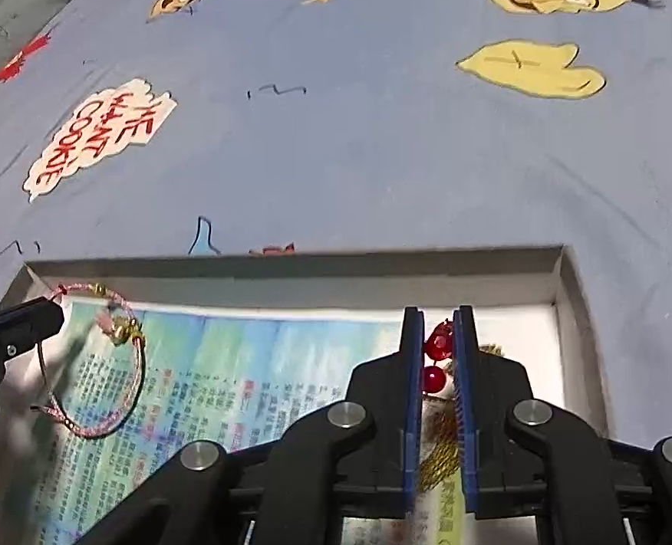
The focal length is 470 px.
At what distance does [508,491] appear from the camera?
62 mm

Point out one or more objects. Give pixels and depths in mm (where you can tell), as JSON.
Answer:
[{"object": "box", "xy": [568, 297], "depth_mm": 145}, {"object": "red bead bracelet", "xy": [437, 351]}, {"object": "pink braided bracelet", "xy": [116, 366]}, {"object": "printed sheet", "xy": [255, 359], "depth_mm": 197}]

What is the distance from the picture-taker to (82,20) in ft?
1.97

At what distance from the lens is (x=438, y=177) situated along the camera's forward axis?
0.23 metres

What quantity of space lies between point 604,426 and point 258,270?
13.8 cm

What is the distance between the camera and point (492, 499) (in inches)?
2.48

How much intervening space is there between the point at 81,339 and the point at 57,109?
32.8 cm

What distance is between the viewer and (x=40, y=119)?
428 mm

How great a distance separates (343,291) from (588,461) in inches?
5.21

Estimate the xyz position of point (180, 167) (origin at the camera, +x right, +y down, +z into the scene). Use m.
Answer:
(-0.107, -0.067, 0.302)

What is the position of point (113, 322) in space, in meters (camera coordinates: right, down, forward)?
(-0.120, 0.029, 0.233)

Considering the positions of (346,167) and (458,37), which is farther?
(458,37)

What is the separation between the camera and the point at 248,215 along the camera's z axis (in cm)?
25.6

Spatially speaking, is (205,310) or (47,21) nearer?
(205,310)

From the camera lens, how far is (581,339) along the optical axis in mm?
132

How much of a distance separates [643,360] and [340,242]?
0.474ft

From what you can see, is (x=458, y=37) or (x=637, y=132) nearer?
(x=637, y=132)

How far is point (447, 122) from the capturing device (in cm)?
25.7
